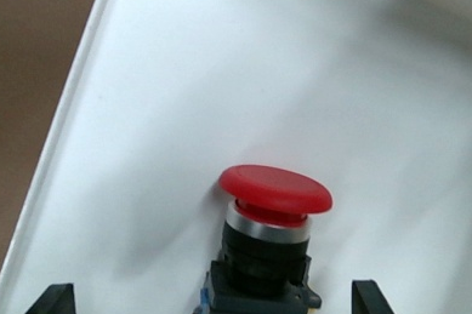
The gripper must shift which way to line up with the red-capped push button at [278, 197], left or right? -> Right
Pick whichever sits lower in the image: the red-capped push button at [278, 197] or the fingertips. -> The fingertips
